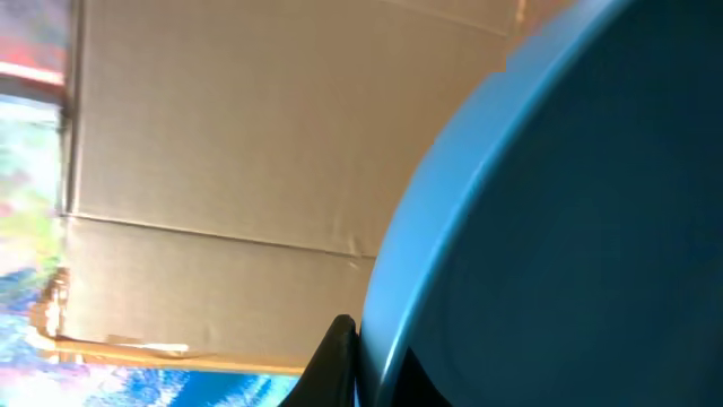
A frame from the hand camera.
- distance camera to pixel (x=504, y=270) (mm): 117
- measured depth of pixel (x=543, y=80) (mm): 62
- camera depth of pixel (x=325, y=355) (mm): 70
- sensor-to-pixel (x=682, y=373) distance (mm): 155
